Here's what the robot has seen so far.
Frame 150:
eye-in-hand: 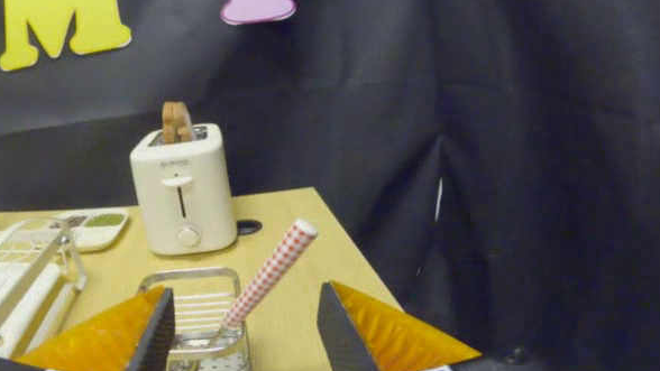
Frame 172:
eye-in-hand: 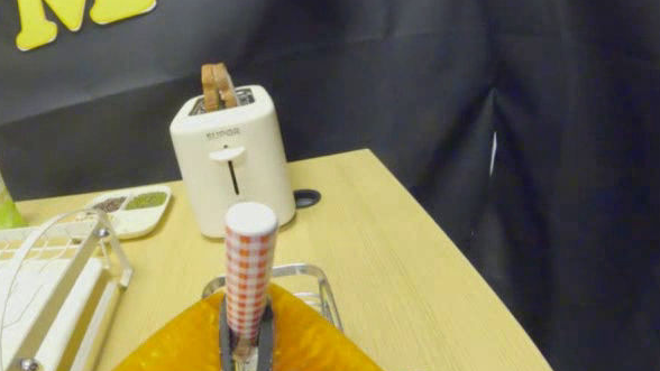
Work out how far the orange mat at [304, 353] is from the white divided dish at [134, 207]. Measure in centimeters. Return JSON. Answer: {"estimate_cm": 51.1}
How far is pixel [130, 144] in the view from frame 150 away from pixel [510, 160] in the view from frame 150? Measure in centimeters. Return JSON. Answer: {"estimate_cm": 80.5}
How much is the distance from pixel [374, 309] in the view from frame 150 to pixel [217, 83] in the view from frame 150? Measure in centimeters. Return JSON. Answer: {"estimate_cm": 71.8}
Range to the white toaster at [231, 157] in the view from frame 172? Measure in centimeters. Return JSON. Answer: {"estimate_cm": 37.7}
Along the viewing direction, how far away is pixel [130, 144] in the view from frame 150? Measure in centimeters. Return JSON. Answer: {"estimate_cm": 69.6}
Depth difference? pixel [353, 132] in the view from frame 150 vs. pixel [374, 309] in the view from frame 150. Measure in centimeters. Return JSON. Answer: {"estimate_cm": 72.3}
